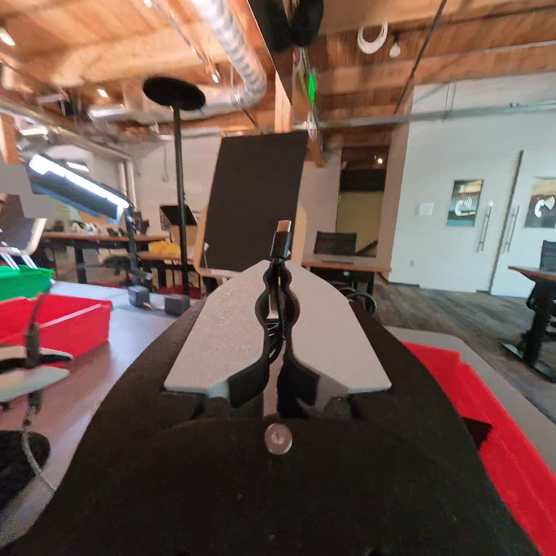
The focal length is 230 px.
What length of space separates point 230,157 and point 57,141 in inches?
224.89

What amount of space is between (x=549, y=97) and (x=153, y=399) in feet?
19.096

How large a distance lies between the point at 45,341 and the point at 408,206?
5002mm

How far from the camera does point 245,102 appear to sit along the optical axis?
3083 millimetres

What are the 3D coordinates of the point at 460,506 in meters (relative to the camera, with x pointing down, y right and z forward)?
(0.040, 0.032, 0.041)

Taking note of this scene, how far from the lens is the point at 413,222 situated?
4.320 meters

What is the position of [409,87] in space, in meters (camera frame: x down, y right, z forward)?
(-3.166, 2.187, 3.884)

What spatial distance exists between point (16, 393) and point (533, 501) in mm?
500

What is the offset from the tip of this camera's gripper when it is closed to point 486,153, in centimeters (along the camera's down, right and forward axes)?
(-203.6, 342.4, 368.8)

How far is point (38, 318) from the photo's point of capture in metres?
0.598

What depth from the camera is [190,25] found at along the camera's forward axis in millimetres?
2830

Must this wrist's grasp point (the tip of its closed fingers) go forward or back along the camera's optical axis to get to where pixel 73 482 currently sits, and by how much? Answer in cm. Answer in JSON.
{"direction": "back", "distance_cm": 9.8}

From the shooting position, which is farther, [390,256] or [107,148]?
[107,148]

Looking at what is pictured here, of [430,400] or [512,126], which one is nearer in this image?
[430,400]

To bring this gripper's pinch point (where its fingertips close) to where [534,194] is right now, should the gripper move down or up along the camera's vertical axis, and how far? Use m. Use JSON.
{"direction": "up", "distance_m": 1.342}

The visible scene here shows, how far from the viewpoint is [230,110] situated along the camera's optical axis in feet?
10.868

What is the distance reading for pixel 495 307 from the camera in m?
3.410

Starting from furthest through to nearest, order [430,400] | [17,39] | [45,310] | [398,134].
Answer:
[398,134] → [17,39] → [45,310] → [430,400]

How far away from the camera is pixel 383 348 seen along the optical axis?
0.076 meters

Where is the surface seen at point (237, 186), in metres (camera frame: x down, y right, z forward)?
(-0.279, -0.122, 0.712)

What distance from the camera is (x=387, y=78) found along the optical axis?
3.441 metres

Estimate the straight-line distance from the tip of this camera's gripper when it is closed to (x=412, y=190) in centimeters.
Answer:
500.9

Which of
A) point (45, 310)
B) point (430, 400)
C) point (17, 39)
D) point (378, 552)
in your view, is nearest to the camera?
point (378, 552)

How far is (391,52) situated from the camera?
2888 mm

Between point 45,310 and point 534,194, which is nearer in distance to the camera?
point 45,310

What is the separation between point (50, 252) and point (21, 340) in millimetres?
4582
